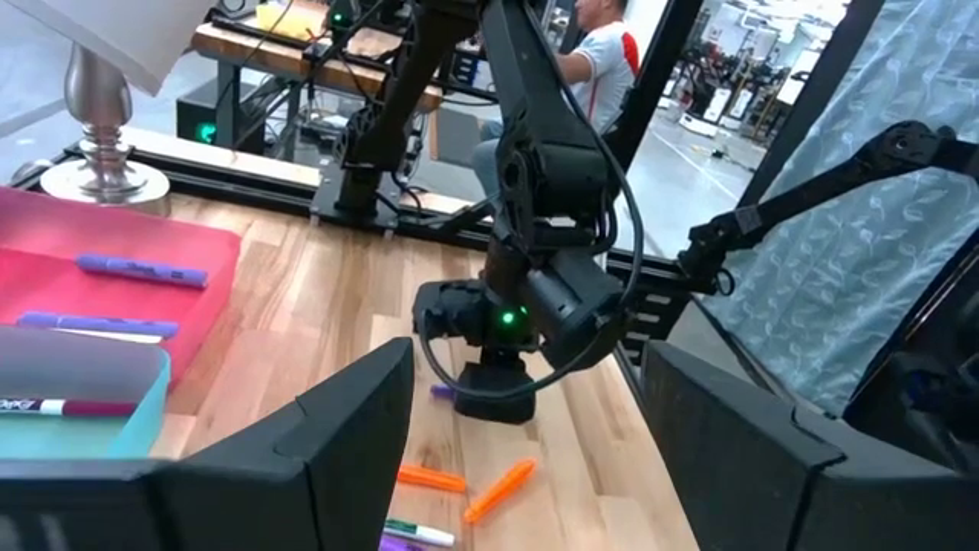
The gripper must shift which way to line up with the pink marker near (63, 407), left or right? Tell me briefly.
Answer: Hmm, left.
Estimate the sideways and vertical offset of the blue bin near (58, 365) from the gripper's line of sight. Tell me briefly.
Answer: Roughly 335 millimetres to the left and 130 millimetres down.
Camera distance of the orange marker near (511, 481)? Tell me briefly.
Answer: Depth: 433 millimetres.
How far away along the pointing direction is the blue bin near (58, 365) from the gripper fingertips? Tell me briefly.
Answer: Looks like 225 millimetres.
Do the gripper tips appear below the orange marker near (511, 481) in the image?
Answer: No.
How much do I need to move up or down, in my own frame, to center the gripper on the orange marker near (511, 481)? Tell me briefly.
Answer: Around 258 millimetres down, I think.
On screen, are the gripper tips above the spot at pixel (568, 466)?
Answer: Yes.
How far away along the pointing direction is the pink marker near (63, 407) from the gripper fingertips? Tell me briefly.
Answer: Close to 217 millimetres.
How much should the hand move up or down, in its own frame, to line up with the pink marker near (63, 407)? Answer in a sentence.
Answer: The TCP, moving up or down in the gripper's own frame to center on the pink marker near (63, 407), needs to go 162 millimetres down.
